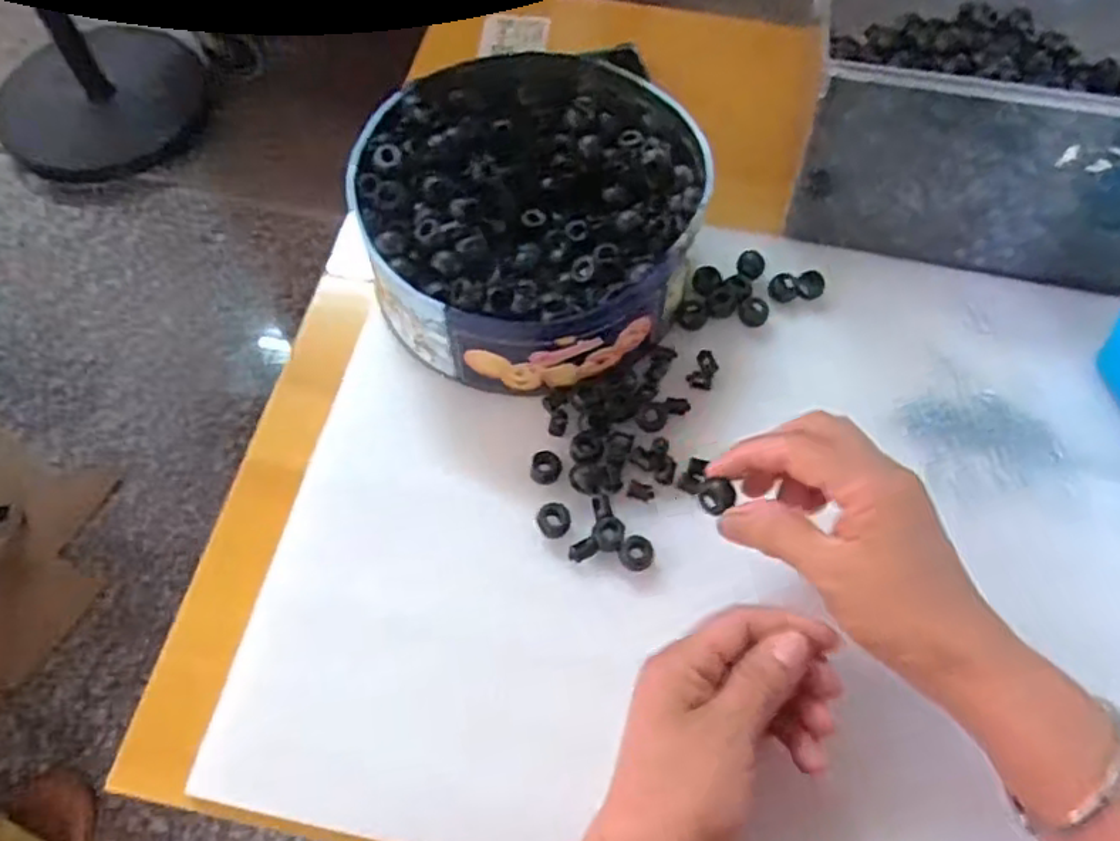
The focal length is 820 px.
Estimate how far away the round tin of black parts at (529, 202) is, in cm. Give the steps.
Endpoints: (344, 188), (713, 188)
Physical size ~ 20.9 cm
Size in pixels = 713 - 344 = 369 px
Depth = focal length * physical size / size in pixels = 820 * 20.9 / 369 = 46.4 cm
